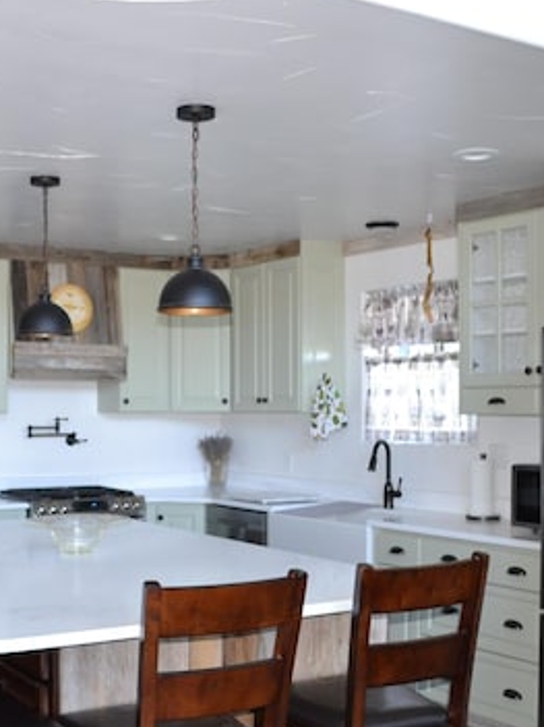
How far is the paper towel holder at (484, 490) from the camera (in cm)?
497.3
